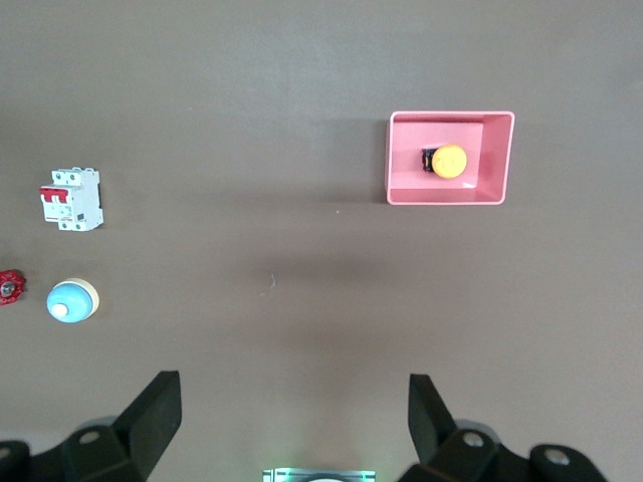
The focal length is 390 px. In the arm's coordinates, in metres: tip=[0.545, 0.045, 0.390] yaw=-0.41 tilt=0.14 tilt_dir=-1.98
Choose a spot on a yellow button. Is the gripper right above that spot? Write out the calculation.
Yellow button: pixel (449, 158)
Where the gripper would land: (313, 214)
Gap right in the image ~ 0.158 m
Gap up in the image ~ 0.081 m
Image right, in the arm's axes = (cos(yaw), sin(yaw)) = (cos(-0.41), sin(-0.41)) = (0.917, -0.399)
Image up, in the arm's axes = (-sin(yaw), cos(yaw)) = (0.399, 0.917)
Move = gap right * image right + gap up * image up = 0.158 * (0.917, -0.399) + 0.081 * (0.399, 0.917) = (0.177, 0.011) m
Target = tip + move = (0.545, 0.045) + (0.177, 0.011) = (0.722, 0.056) m
Length of the move = sqrt(0.177**2 + 0.011**2) = 0.177 m
Lined up (within 0.02 m)? 0.177 >= 0.02, so no
